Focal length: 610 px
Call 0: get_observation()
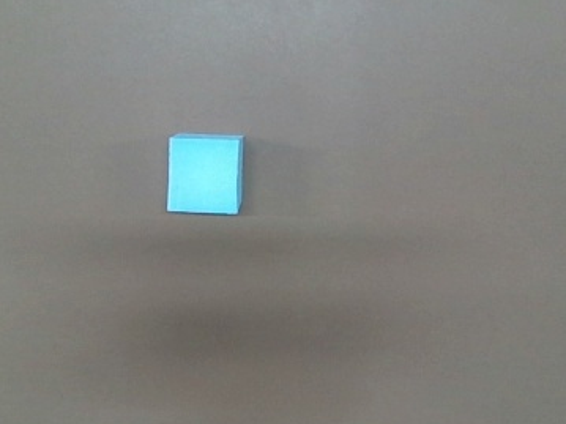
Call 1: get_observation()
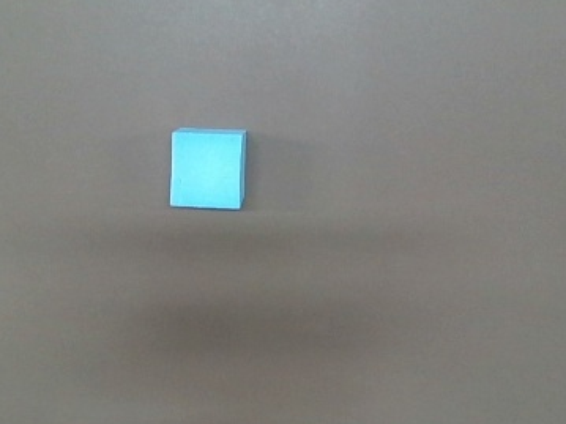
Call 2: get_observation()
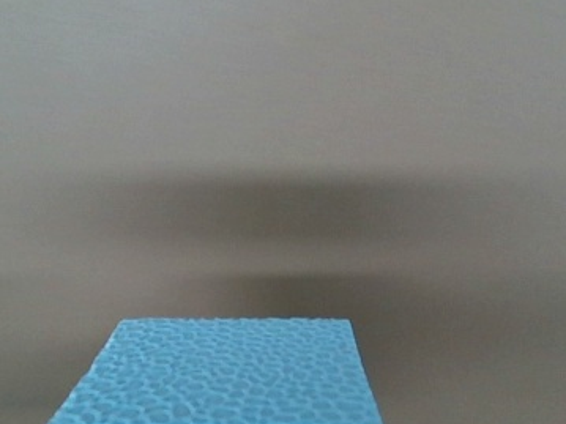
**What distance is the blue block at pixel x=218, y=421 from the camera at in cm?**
11.2 centimetres

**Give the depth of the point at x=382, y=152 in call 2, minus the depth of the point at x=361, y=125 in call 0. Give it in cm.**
-27.0 centimetres

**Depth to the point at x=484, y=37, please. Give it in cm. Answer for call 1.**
54.5 centimetres

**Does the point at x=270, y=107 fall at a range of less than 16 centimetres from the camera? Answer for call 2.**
nope

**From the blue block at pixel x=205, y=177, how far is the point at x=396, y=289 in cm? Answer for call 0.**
21.9 centimetres

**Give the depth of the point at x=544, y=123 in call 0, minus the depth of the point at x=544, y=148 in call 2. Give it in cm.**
26.4 centimetres

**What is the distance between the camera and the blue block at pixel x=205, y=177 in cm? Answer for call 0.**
50.6 centimetres

